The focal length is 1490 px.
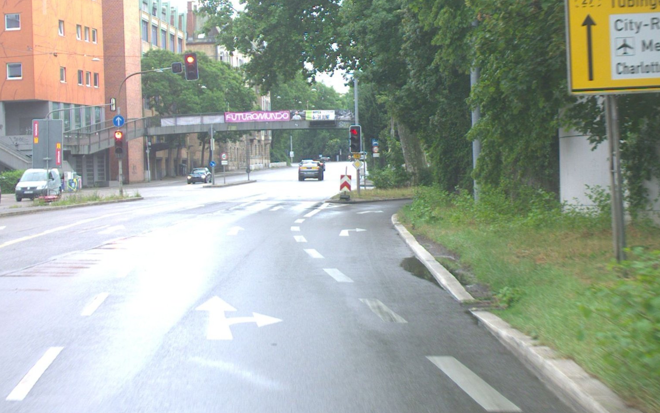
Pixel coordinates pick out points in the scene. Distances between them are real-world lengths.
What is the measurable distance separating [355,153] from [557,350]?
184 feet

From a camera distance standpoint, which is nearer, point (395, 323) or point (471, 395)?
point (471, 395)

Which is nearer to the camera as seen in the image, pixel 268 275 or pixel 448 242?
pixel 268 275

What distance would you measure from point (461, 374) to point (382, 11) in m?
40.8

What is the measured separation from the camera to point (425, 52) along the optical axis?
4488 centimetres

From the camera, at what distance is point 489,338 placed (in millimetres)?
14387

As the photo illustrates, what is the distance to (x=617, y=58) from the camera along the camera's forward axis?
16.2 meters

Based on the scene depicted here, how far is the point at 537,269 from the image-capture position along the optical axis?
1964 centimetres

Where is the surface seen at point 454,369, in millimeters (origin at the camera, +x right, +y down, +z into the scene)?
(1014, 1318, 12181)

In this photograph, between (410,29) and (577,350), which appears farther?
(410,29)

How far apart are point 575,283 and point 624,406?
7.15 meters

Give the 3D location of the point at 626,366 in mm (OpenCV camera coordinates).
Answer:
(1956, 1047, 9853)

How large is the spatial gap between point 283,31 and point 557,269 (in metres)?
60.0

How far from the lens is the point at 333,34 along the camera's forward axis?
7733cm

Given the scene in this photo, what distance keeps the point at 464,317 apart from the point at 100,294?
467 cm

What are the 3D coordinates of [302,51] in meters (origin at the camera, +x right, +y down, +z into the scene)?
(-1.44, -8.17, 78.86)

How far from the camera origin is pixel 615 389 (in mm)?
10305

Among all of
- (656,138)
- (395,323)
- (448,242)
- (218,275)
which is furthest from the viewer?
(448,242)

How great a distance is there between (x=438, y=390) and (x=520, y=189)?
99.9ft

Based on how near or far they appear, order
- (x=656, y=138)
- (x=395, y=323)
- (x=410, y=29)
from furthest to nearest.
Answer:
(x=410, y=29) → (x=656, y=138) → (x=395, y=323)

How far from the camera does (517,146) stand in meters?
34.5

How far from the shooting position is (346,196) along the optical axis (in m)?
68.7

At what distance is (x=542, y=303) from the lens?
16133 millimetres
